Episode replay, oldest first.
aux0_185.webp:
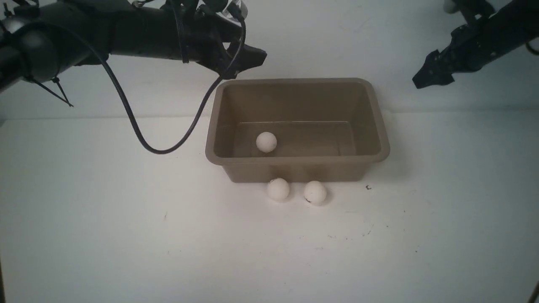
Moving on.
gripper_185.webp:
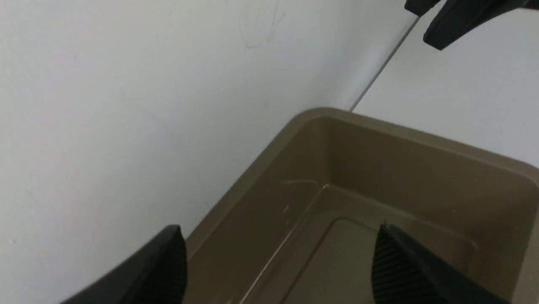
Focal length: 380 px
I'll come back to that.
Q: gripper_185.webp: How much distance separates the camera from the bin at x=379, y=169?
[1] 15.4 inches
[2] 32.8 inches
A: 1
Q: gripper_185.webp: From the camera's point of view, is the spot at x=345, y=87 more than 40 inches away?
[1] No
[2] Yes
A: 1
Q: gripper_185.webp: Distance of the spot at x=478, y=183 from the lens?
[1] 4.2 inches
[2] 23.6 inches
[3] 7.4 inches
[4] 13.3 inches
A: 4
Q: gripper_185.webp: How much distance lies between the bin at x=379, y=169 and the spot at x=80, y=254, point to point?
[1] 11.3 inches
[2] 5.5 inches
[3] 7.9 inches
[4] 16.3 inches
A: 1
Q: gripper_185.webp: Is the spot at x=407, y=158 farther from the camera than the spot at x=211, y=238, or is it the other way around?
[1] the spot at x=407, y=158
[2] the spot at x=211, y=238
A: 1
